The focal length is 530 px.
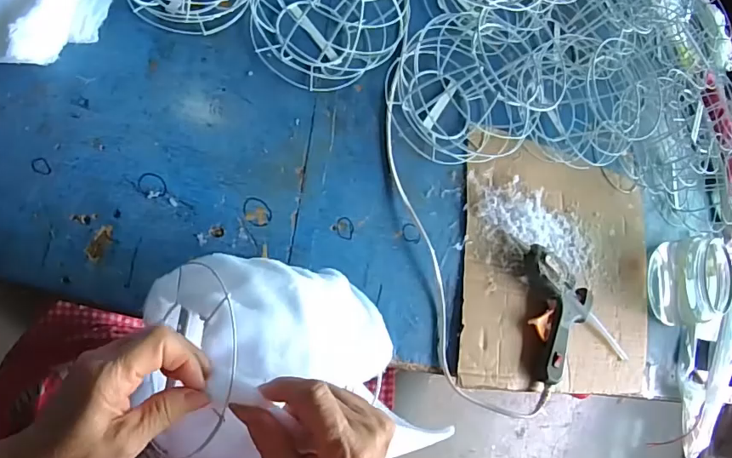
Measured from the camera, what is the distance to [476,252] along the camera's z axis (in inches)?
20.52

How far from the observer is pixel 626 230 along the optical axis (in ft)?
2.073

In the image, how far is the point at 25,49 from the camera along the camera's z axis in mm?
339

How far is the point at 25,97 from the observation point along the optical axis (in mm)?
372

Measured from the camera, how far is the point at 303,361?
0.936 feet

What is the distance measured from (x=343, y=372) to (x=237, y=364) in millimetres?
80

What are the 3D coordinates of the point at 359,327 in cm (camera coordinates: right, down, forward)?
(-0.3, 6.7, 35.8)

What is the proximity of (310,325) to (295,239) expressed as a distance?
0.513 ft

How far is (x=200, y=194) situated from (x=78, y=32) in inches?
7.35

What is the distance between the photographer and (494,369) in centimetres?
50.1

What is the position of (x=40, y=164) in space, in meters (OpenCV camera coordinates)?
(-0.264, -0.057, 0.369)

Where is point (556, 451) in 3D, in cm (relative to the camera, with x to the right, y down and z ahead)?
(58.1, 60.8, 133.8)

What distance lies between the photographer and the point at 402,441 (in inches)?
15.07

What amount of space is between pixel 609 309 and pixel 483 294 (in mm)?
201

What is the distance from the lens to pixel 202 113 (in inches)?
17.17

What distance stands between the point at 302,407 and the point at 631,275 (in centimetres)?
53.6

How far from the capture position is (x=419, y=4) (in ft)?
1.833
